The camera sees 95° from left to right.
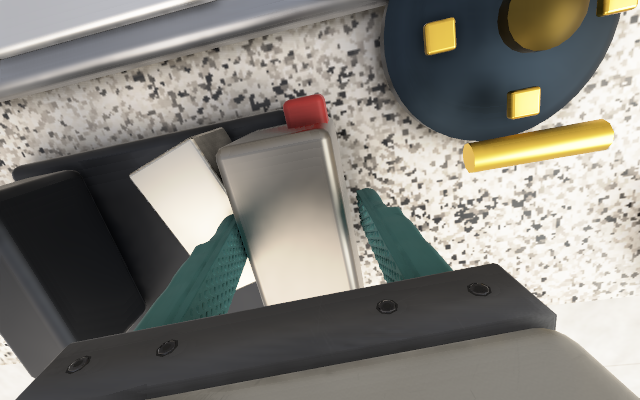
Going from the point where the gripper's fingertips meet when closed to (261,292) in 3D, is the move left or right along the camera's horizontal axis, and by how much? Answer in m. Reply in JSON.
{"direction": "left", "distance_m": 0.023}

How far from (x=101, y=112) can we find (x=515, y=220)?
35.3 centimetres

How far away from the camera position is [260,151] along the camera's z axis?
14.3cm

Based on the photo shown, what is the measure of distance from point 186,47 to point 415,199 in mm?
204

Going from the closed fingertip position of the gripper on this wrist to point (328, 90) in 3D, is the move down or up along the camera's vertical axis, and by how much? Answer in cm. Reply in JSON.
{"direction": "up", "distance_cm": 9.4}

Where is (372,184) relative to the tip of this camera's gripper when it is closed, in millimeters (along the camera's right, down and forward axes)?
(55, -25, 61)

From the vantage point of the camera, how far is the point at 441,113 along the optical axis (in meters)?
0.196

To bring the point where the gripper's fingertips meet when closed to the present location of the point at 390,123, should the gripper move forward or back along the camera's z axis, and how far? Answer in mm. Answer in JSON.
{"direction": "forward", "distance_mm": 43}

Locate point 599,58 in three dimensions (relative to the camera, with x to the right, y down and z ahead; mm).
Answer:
(172, -87, 182)

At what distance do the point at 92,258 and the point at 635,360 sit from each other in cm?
209.5

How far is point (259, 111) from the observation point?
0.231 m

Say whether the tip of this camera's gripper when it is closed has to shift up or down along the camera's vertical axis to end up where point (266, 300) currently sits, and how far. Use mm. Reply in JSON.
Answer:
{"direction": "down", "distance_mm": 48}

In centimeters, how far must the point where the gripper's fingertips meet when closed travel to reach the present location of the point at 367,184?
8.3

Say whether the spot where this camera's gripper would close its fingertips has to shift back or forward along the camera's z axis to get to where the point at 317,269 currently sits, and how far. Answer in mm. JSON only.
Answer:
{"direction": "back", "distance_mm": 21}

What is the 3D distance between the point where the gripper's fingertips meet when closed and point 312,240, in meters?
0.029

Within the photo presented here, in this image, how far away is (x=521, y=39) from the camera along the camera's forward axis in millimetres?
143

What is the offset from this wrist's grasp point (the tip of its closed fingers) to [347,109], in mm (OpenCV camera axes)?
(32, -81, 41)

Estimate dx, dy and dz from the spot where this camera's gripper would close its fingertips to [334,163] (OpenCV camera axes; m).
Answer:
(0.018, -0.030, -0.039)

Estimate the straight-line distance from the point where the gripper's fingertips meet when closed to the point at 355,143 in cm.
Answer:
8.5

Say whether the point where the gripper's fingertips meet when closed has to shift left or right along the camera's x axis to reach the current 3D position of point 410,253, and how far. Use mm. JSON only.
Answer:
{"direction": "right", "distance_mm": 42}
